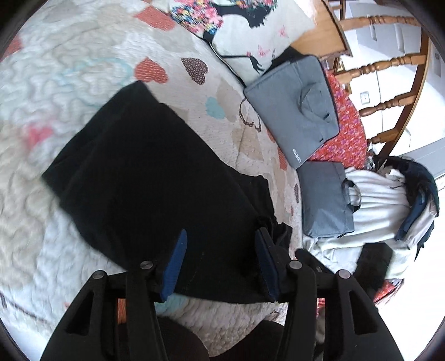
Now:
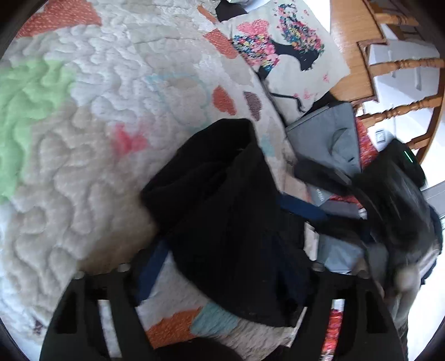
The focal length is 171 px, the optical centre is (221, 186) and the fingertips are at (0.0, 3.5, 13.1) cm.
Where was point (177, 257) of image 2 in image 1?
[80, 227]
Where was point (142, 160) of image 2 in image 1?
[48, 147]
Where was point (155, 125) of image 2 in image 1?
[62, 114]
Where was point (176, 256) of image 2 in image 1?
[78, 226]
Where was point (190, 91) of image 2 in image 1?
[105, 72]
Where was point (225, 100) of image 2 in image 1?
[152, 70]
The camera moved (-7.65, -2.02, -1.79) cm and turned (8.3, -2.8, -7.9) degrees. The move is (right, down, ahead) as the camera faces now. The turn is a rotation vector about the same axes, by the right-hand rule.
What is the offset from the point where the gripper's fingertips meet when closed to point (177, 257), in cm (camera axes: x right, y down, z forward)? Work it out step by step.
Same point in image 1: (80, 227)
Lens distortion: too large to triangulate
Estimated depth ≈ 11.5 cm
Right of the camera ≈ -3.2 cm
Down from the camera ≈ 5.2 cm
From the fingertips = (right, down, depth) − fingertips = (-3.2, 5.2, 11.5) − (0.0, 3.5, 13.1) = (-3.2, 1.7, -1.6) cm
Between the fingers? maybe
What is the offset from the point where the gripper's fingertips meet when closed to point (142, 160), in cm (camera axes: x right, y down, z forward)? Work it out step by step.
Same point in image 1: (48, 147)
Lens distortion: too large to triangulate
Estimated depth ≈ 11.1 cm
Right of the camera ≈ -5.6 cm
Down from the camera ≈ -1.9 cm
From the fingertips = (right, down, depth) − fingertips = (-5.6, -1.9, 11.1) − (0.0, 3.5, 13.1) = (-5.6, -5.4, -2.0) cm
Between the fingers? no
